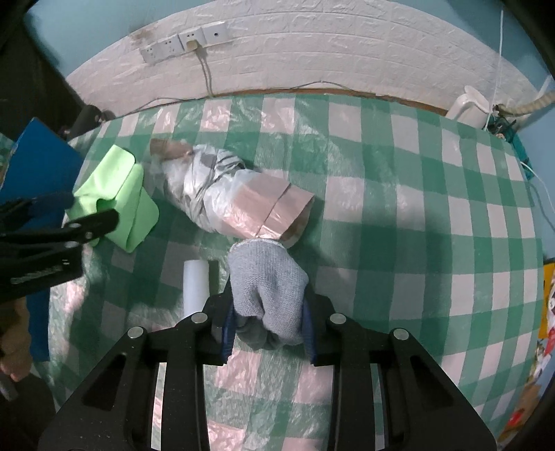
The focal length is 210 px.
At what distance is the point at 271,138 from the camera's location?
172 millimetres

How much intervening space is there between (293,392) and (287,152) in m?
0.185

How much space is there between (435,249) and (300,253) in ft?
0.374

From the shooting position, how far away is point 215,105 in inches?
7.09

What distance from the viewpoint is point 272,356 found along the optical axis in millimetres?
129

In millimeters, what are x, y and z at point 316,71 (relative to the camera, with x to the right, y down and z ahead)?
(160, -518, 577)

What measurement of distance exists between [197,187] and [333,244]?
3.96 inches

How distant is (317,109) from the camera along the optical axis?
0.164m

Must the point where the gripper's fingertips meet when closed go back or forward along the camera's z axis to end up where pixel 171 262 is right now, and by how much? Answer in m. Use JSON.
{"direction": "forward", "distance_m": 0.029}

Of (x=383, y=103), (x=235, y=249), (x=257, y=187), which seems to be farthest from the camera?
(x=383, y=103)

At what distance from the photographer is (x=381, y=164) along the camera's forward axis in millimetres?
155

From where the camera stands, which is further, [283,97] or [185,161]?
[283,97]

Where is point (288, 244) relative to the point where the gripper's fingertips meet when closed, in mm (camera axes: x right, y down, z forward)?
(12, -24, 7)

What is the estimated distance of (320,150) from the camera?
0.537ft

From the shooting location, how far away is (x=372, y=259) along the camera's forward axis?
14.2cm

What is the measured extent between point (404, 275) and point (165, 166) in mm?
188

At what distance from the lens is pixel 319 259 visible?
14.8 centimetres

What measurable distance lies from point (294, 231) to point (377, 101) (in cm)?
14.9

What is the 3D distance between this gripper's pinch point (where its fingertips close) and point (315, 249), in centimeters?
4.3

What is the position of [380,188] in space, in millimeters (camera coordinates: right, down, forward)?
(89, -29, 152)

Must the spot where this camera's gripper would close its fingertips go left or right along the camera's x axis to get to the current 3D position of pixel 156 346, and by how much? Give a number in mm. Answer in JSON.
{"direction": "left", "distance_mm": 43}

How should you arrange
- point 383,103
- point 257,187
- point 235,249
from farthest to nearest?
point 383,103, point 257,187, point 235,249

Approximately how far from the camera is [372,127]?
0.518 ft

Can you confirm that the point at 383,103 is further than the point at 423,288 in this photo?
Yes

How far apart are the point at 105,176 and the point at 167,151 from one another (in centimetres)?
11.9

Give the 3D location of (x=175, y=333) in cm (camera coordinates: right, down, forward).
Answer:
(-3.4, 4.0, 6.6)

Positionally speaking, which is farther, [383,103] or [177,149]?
[383,103]
